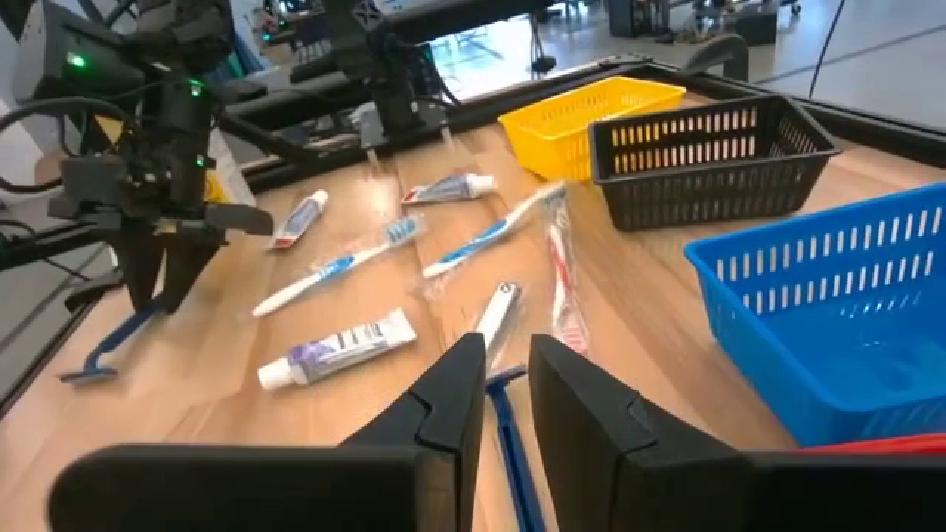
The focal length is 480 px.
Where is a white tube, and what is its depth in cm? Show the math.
Position in the image: (314, 359)
Edges: (259, 380), (410, 325)
Size in pixels = √((410 − 259)² + (380 − 325)²) = 161 px
Actual size ≈ 10.0 cm
Depth = focal length × actual size / size in pixels = 480 × 10.0 / 161 = 29.8 cm
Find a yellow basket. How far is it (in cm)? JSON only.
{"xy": [550, 116], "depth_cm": 53.4}
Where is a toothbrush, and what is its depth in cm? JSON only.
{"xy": [402, 229], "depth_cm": 43.4}
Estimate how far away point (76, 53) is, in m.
0.344
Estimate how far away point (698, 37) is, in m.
4.198
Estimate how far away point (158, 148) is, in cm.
39.3
